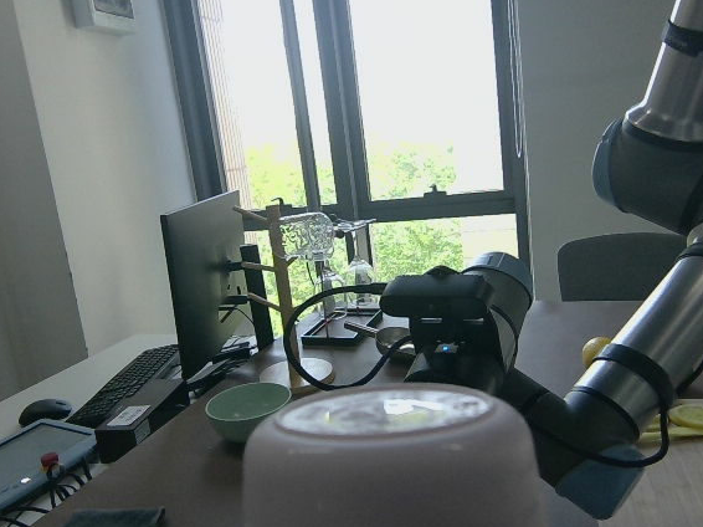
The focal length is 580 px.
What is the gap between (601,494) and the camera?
0.526 metres

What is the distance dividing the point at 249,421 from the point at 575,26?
2.136 metres

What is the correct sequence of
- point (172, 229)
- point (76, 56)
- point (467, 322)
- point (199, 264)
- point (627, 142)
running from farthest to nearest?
point (76, 56), point (199, 264), point (172, 229), point (627, 142), point (467, 322)

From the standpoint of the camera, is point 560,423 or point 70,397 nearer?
point 560,423

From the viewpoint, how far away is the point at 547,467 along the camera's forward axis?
0.542m

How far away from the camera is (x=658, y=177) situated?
670mm

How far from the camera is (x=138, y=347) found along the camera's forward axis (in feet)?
5.834

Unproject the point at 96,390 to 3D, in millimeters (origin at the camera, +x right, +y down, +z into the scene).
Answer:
(-636, 317, 1445)

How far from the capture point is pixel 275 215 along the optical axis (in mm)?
1048

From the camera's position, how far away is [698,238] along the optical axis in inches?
24.24

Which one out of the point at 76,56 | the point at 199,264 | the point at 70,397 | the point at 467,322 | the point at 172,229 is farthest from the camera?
the point at 76,56

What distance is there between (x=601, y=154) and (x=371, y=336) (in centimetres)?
68.5

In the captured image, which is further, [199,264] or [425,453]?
[199,264]

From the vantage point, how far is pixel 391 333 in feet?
3.958

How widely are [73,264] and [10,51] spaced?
2.827ft

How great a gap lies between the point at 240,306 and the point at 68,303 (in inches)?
54.04

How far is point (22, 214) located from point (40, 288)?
31.7 cm

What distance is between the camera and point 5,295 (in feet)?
8.115

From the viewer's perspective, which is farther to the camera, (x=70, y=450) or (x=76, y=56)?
(x=76, y=56)

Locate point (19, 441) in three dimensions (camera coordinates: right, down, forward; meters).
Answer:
(-0.662, 0.355, 1.155)

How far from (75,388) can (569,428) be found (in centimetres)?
132.4

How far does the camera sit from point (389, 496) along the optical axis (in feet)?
0.265

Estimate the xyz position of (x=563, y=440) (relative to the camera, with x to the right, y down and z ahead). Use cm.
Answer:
(19.6, 16.4, 53.4)
